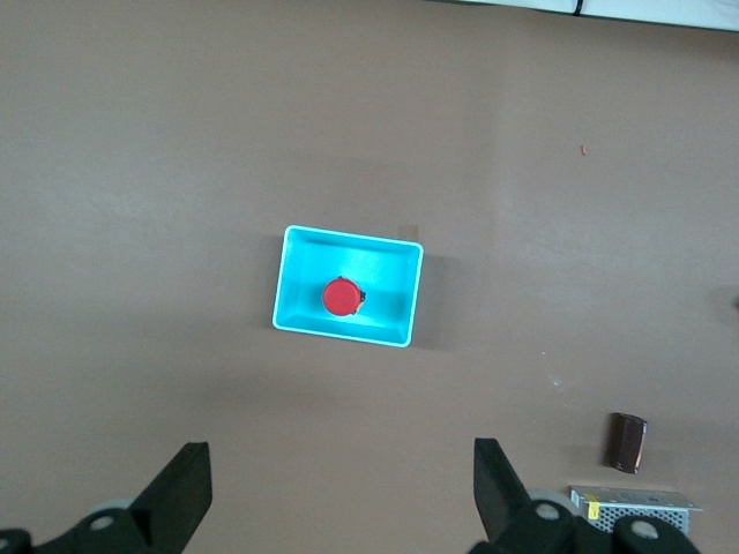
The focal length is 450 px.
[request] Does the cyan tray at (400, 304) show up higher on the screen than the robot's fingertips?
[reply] yes
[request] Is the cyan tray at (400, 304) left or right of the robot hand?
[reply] right
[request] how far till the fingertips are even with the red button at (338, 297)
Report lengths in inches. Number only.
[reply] 11.7
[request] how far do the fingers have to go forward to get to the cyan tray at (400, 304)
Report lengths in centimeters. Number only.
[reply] 37.3
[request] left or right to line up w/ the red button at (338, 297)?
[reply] left
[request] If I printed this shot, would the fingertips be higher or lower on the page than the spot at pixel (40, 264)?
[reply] lower
